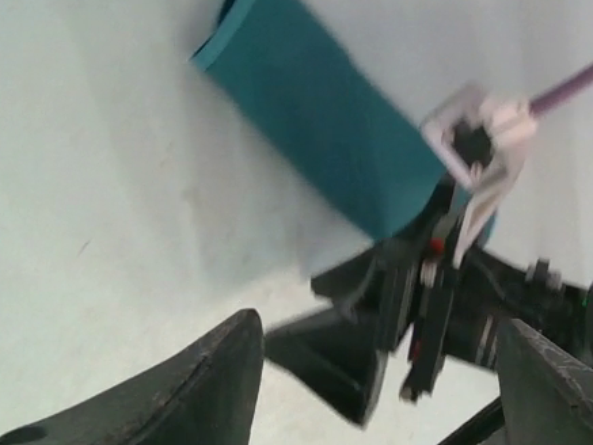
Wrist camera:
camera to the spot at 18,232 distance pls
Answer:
30.4 centimeters
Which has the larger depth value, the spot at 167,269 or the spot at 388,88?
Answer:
the spot at 388,88
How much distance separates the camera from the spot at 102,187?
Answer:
32.3 centimeters
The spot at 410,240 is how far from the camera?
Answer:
25.3 centimeters
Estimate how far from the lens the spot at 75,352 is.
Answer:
32.1 centimeters
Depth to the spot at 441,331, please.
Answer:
26.4 centimeters
